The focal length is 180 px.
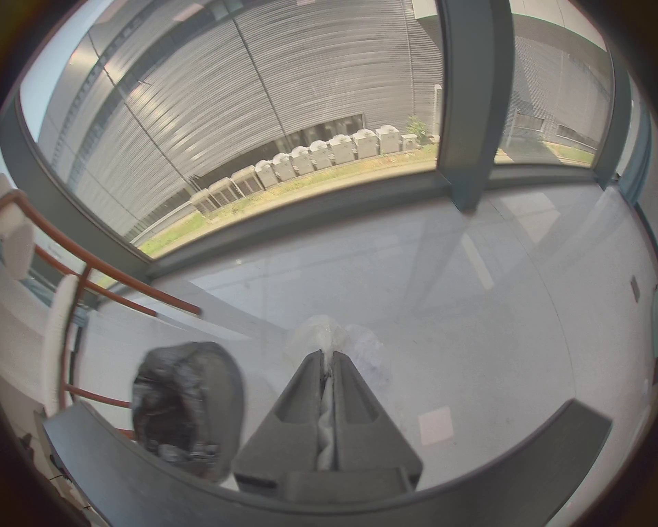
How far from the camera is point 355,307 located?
0.421 metres

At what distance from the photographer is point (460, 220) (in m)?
0.461

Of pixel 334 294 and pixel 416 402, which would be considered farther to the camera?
pixel 334 294

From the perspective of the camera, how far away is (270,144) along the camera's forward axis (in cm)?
42.8

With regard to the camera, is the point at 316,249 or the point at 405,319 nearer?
the point at 405,319

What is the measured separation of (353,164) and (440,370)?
587 mm

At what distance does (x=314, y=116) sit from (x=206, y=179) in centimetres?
40.5

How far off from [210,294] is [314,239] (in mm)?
422

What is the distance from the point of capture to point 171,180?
1.488 feet

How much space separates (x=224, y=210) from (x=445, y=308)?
2.470 feet

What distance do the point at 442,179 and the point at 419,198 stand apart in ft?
0.366

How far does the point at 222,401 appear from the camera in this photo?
17.4cm

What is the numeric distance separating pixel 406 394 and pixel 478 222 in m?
0.519

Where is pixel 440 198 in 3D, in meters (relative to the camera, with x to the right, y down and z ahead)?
(0.376, -0.221, 0.518)

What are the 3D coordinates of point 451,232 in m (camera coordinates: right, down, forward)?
(0.359, -0.094, 0.451)

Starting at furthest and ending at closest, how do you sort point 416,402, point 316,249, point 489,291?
point 316,249 > point 489,291 > point 416,402

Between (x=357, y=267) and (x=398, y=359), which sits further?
(x=357, y=267)

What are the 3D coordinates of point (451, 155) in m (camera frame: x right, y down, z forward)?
(0.373, -0.326, 0.418)

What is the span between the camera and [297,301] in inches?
18.41

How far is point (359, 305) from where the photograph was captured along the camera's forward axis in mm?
422

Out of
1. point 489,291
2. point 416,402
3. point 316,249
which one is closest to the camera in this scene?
point 416,402

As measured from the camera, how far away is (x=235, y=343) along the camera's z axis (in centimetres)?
44.8

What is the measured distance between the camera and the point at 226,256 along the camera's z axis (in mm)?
637
